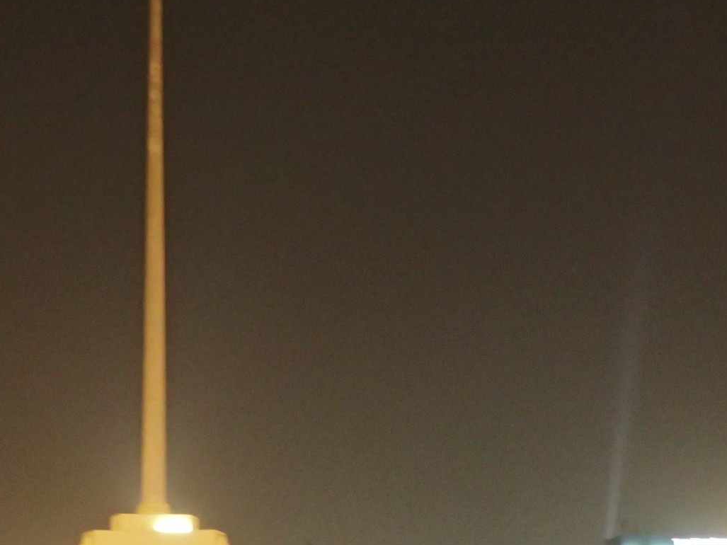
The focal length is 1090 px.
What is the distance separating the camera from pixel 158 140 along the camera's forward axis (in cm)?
2738

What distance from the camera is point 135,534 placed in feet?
75.8

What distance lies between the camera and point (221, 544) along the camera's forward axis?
2360cm

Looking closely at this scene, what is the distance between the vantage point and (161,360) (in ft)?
82.6

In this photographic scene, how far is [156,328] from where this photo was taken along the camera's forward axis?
25443 mm

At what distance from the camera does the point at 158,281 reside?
2600 cm

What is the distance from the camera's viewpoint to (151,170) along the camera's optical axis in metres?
26.9

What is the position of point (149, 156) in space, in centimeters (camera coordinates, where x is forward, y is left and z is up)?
(2722, 542, 291)

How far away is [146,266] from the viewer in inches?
1036

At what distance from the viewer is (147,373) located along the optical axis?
2517 cm
